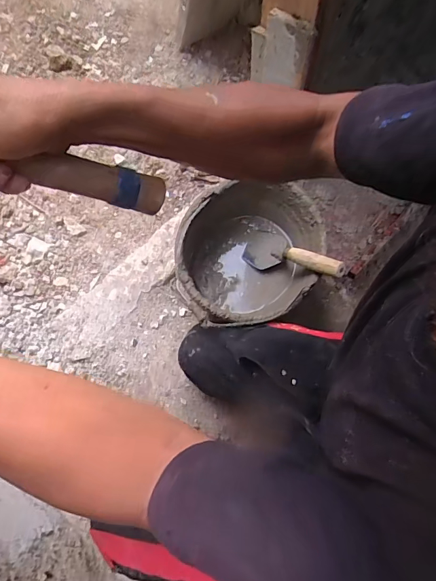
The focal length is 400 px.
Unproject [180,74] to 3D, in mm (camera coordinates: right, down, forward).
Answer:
(-101, -589, 1078)

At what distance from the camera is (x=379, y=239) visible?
2.861 ft

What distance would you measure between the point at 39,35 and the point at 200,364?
111.0 cm

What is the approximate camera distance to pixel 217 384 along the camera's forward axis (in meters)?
0.708

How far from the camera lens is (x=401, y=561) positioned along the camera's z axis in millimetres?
187

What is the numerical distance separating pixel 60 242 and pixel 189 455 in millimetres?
773

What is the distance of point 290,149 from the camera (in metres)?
0.376

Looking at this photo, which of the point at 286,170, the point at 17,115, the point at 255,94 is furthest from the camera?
the point at 286,170

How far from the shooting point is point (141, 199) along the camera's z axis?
37.2 cm

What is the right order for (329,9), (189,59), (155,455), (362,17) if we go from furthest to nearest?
(189,59) > (362,17) > (329,9) > (155,455)

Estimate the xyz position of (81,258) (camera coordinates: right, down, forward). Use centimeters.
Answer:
(-31.9, -7.4, 92.8)

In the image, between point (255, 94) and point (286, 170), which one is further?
point (286, 170)

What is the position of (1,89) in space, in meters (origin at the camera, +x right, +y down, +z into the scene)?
(-0.141, -0.131, 0.257)

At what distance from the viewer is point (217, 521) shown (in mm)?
236

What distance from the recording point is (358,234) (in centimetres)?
90.9

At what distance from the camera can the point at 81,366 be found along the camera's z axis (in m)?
0.805

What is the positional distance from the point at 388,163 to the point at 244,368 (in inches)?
17.08

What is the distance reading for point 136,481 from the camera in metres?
0.286

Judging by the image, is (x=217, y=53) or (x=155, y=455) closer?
(x=155, y=455)

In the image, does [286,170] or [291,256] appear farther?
[291,256]

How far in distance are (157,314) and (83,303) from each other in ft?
0.537

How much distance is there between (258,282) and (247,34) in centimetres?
75.2

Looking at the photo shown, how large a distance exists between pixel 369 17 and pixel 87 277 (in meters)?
0.764
